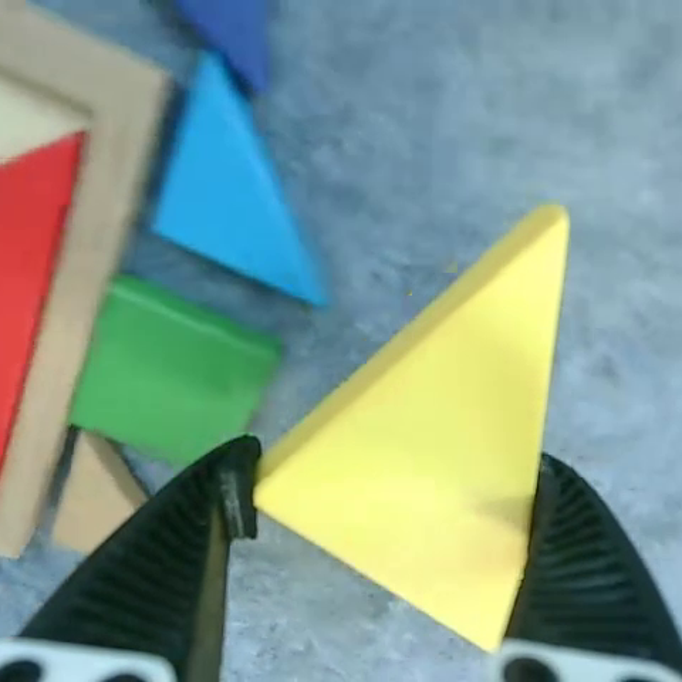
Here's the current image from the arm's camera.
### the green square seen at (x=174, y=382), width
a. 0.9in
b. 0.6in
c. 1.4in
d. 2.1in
c

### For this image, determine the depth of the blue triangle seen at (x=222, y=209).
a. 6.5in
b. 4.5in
b

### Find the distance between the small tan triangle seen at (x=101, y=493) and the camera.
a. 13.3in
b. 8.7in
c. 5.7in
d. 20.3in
c

